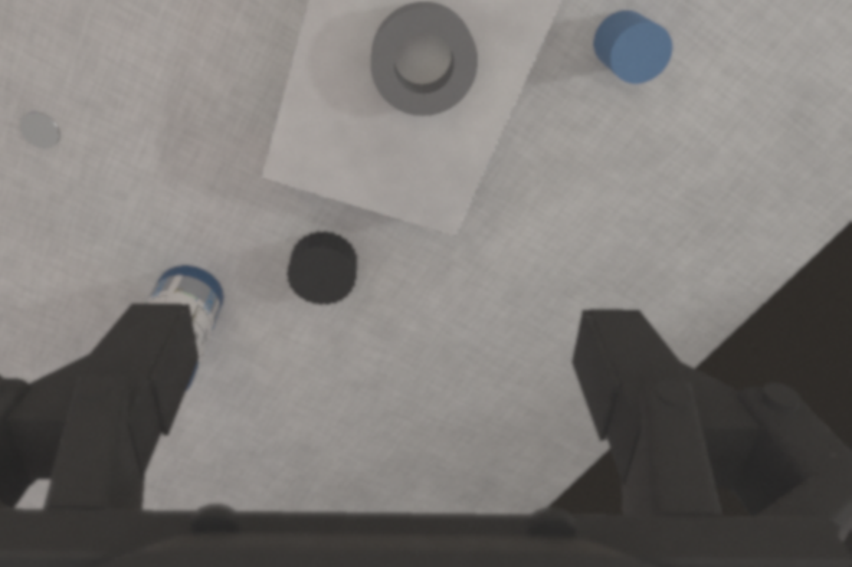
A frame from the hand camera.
1. Moving forward 10 cm along where it's aimed, does the hand stay short of the cap at (323, 268)?
Yes
2. How much more must the gripper move forward for its fingers to be level with pixel (207, 220), in centimetres? No need to be exact. Digits only.
31
3. Which side of the fingers is the cylinder at (632, 46) on, and how far over, in centimetres? No need to be exact. Digits only. Use signs: + is right.
+14
4. Relative to the gripper, is pixel (46, 253) on the left?
Yes
5. How far does the camera sit from the box at (343, 20), in centimetres? No need to be exact. Digits only.
35
6. Find the left/right offset of the cap at (323, 268) relative to the tips of the gripper. Measure in centimetres. No need to be exact. Digits only. Positive means right.
-5
